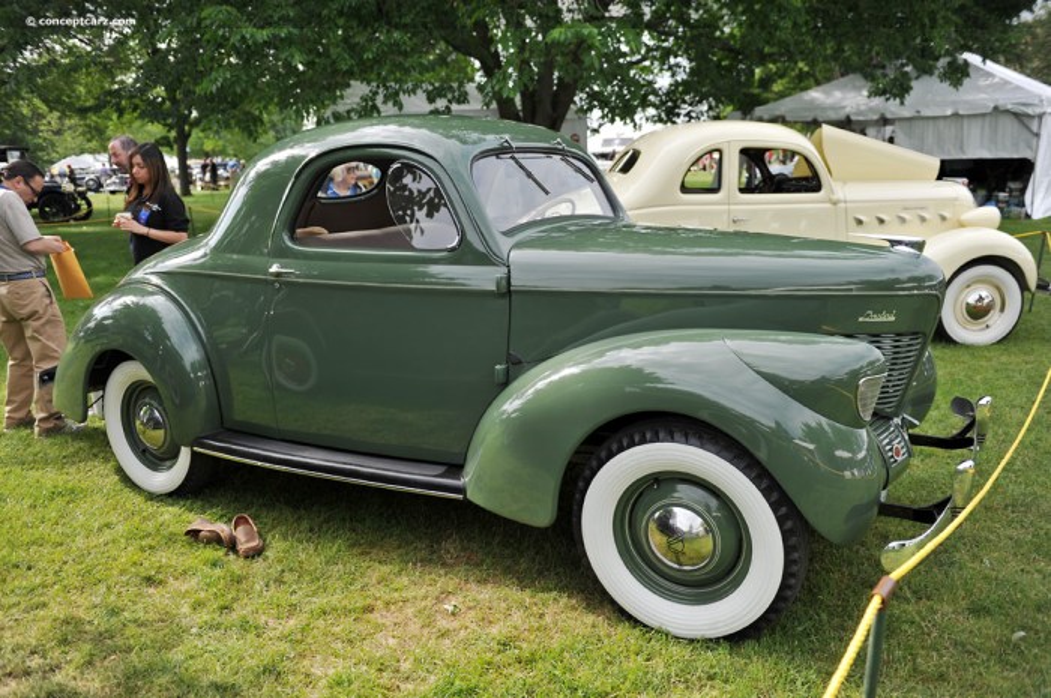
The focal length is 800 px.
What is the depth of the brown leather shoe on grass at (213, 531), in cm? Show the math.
Edges: (186, 528), (235, 541)
True span: about 23.6 cm
Apparent span = sqrt((235 - 186)^2 + (541 - 528)^2) = 51 px
Depth = focal length * true span / apparent span = 800 * 23.6 / 51 = 370.2 cm
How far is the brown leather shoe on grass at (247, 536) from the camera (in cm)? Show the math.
Edges: (243, 513), (252, 558)
True span: about 20.5 cm
Apparent span = sqrt((252 - 243)^2 + (558 - 513)^2) = 46 px
Depth = focal length * true span / apparent span = 800 * 20.5 / 46 = 356.5 cm
